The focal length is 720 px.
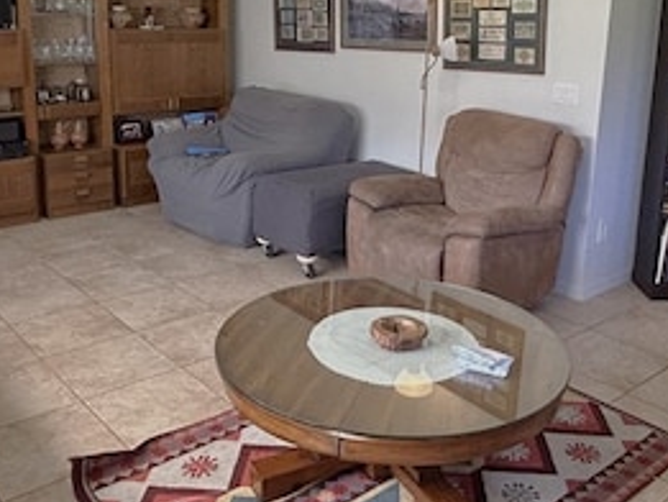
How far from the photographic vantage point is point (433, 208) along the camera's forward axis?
4015 millimetres

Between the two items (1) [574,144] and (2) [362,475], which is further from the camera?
(1) [574,144]

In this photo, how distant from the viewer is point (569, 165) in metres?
3.57

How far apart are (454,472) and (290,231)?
2069 mm

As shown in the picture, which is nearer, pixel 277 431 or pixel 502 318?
pixel 277 431

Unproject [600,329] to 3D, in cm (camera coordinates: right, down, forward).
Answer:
(132, 36, 362)

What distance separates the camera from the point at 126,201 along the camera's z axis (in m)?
5.62

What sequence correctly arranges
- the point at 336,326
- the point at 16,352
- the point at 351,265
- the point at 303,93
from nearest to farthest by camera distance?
the point at 336,326 → the point at 16,352 → the point at 351,265 → the point at 303,93

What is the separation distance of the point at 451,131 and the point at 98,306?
84.6 inches

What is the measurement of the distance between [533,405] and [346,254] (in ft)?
7.73

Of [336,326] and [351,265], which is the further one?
[351,265]

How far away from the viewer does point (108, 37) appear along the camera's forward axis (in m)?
5.19

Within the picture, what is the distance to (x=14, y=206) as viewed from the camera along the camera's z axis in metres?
5.10

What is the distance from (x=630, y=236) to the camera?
4.14 m

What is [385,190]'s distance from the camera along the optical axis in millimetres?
3947

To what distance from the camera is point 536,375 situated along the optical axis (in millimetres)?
2226

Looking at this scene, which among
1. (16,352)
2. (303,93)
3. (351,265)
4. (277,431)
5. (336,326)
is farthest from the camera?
(303,93)

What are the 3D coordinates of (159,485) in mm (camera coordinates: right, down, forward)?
(-558, 733, 2446)

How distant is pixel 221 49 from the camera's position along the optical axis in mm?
5859

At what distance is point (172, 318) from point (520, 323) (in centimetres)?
182

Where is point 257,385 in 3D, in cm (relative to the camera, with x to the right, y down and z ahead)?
(-22, 37, 212)

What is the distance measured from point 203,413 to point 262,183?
190cm

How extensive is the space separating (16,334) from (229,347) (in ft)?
5.31
